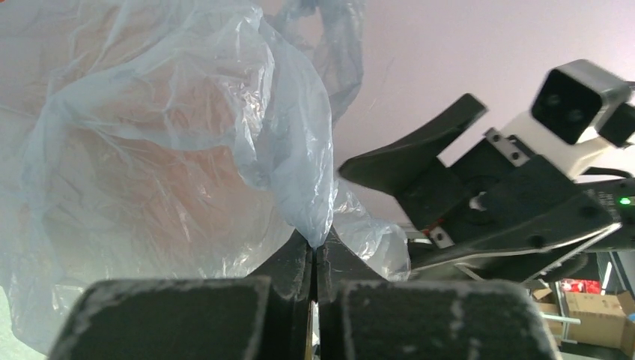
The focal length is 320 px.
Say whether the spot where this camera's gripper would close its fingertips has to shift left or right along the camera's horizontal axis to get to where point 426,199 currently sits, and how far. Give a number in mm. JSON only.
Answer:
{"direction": "right", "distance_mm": 88}

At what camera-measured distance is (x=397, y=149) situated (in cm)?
23.0

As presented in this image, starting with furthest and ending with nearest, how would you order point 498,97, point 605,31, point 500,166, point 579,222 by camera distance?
point 498,97 → point 605,31 → point 500,166 → point 579,222

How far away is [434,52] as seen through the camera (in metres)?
0.592

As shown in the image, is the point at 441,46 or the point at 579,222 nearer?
the point at 579,222

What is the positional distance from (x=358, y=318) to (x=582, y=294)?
433.8 cm

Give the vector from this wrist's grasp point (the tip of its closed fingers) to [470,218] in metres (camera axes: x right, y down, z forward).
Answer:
(0.115, 0.010, 0.091)

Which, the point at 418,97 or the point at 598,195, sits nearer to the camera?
the point at 598,195

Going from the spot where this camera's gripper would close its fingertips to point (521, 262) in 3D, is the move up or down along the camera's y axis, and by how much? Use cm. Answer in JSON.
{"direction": "down", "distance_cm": 3.3}

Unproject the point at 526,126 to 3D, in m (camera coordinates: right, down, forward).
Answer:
(0.159, -0.042, 0.245)

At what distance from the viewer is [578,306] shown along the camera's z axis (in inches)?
123.26

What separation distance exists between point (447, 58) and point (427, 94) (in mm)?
79

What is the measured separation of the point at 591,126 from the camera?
0.204 meters

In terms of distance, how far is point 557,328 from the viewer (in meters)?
3.226

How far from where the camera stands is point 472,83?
603mm

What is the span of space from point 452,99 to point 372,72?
6.62 inches

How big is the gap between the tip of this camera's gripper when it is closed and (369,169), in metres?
0.094

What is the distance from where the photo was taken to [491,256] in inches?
7.66

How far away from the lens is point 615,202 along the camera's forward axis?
23.8 cm

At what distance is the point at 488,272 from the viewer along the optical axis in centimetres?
20.7

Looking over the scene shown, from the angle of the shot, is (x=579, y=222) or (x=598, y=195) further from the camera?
(x=598, y=195)

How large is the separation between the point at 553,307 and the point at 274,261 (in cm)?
431.3

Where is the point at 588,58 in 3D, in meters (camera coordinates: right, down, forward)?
(0.439, -0.201, 0.519)

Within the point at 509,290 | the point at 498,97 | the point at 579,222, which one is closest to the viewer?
the point at 509,290

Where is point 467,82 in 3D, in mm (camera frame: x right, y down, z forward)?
(281, -187, 605)

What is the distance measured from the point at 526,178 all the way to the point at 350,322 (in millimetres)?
233

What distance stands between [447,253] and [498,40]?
516 millimetres
